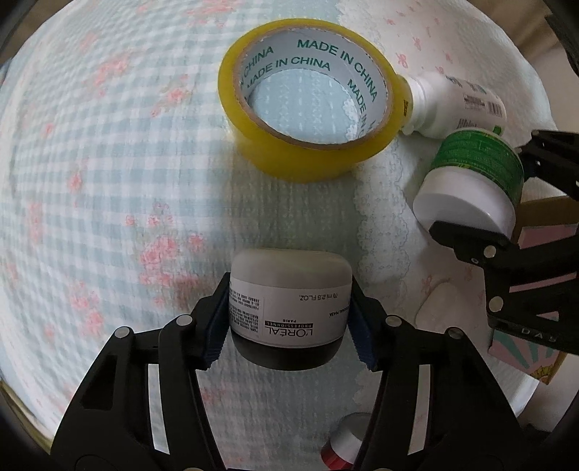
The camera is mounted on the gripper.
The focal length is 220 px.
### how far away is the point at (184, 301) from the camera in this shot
0.101 m

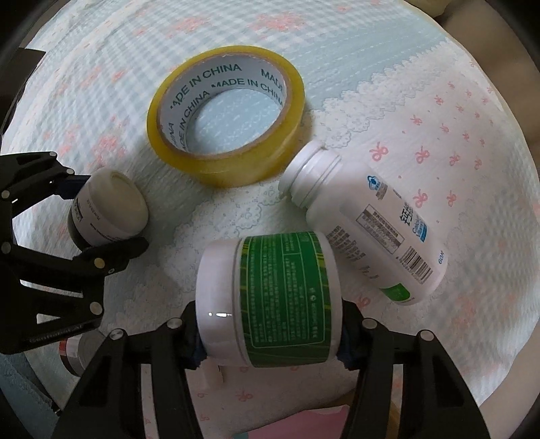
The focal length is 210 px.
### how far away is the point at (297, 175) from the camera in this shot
0.093 m

